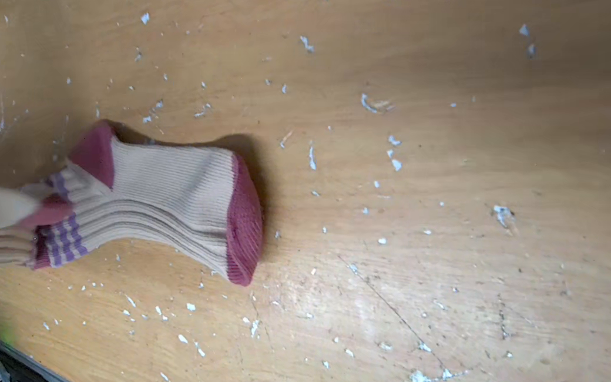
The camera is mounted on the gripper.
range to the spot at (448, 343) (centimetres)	20.0
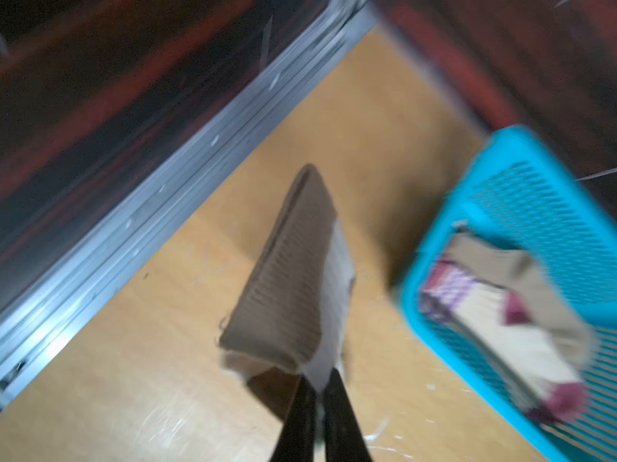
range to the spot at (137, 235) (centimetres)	28.6
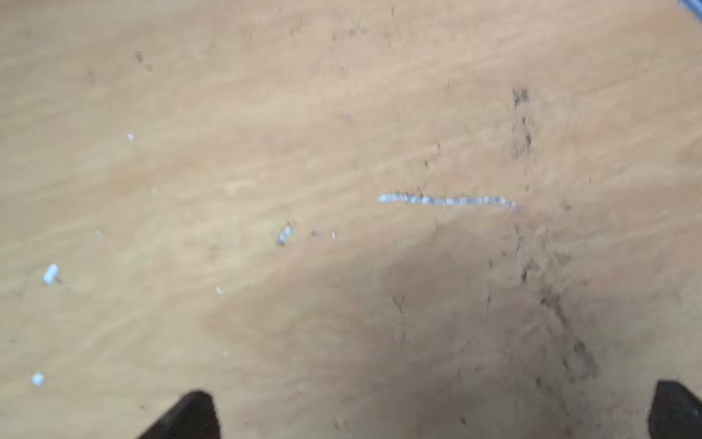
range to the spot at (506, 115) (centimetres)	22.2
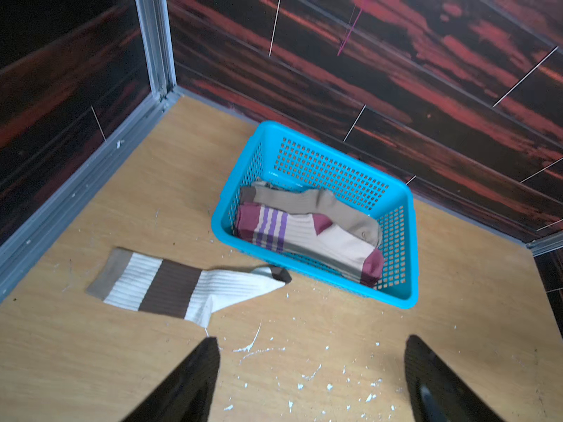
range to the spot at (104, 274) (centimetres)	37.1
